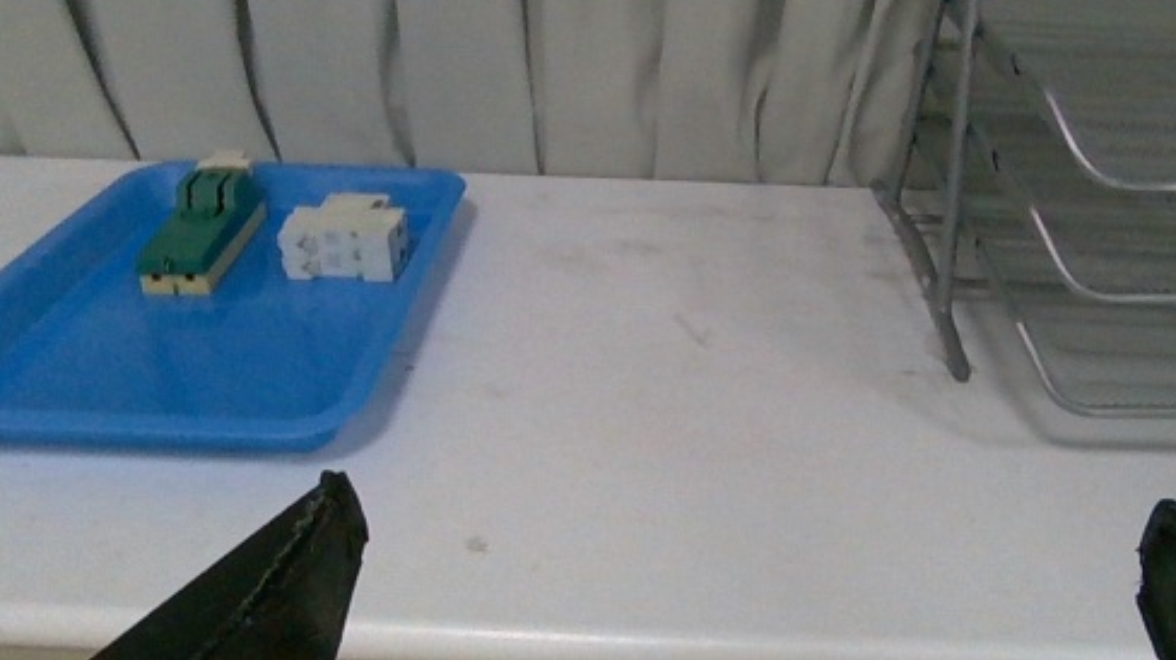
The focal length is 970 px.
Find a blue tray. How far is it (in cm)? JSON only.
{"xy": [59, 352], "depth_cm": 57.7}
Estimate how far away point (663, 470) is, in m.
0.500
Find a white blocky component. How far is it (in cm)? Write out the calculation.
Position in the image: (353, 237)
Opposite edges: (278, 237), (408, 237)
Apparent span = 408 − 278 = 130 px
Actual span ≈ 8.7 cm
Depth = focal length × actual span ÷ apparent span = 970 × 8.7 ÷ 130 = 64.9 cm
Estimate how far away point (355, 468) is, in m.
0.496
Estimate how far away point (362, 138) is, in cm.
77.9
